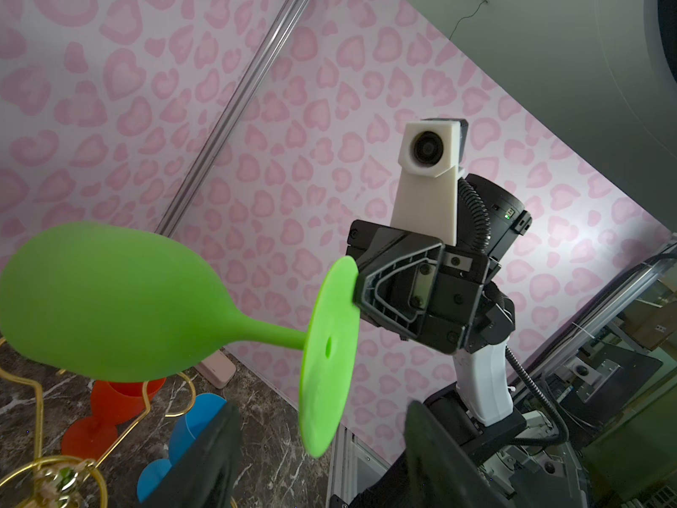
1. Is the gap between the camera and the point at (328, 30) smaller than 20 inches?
No
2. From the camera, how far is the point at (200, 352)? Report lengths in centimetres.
12.5 centimetres
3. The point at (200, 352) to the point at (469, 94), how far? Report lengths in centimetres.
80.1 centimetres
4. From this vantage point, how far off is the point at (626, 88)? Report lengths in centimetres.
191.5 centimetres
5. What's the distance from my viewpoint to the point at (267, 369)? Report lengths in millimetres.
881 millimetres
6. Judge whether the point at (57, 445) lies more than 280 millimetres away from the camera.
Yes
